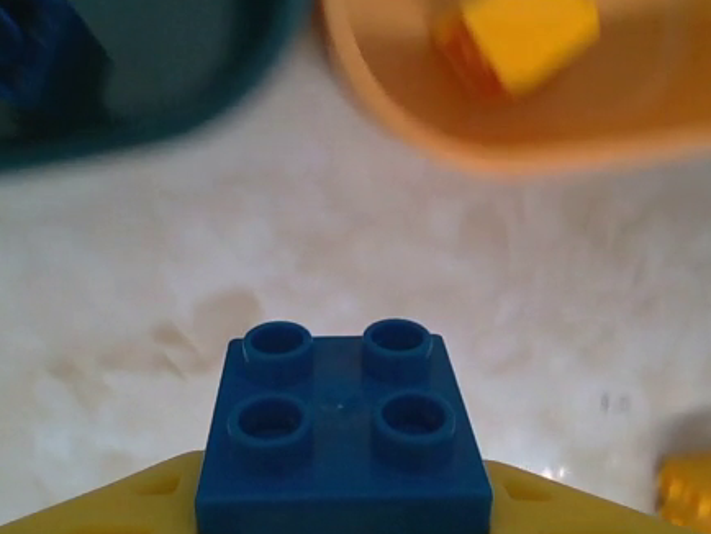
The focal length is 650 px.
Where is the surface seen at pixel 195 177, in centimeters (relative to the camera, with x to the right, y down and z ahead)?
(-5.6, -3.1, 22.4)

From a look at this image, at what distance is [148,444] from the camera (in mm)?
229

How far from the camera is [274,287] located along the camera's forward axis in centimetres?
23.3

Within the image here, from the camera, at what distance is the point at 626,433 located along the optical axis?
0.879ft

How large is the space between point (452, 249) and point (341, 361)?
6.37 inches

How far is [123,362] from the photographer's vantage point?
22.5 centimetres

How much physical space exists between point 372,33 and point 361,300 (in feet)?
0.314

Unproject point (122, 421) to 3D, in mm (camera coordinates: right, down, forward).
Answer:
(-83, 55, 227)

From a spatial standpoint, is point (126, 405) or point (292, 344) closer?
point (292, 344)

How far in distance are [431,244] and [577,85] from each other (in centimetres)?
8.2

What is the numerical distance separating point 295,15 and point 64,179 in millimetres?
105

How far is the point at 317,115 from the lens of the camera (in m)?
0.230

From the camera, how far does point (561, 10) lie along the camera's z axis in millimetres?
208

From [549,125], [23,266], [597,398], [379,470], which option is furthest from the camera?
[597,398]

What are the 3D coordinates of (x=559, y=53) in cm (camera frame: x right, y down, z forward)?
(6.6, -7.0, 21.0)

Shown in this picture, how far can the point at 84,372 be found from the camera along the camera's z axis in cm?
22.3

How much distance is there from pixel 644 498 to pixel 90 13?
11.16 inches

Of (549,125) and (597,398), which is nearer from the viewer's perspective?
(549,125)

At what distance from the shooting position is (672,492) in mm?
262

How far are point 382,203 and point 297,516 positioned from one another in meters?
0.179

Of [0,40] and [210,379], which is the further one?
[210,379]

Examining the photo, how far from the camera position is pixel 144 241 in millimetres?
223

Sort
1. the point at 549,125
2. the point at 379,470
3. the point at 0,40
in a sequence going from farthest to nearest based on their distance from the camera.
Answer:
the point at 549,125 > the point at 0,40 > the point at 379,470
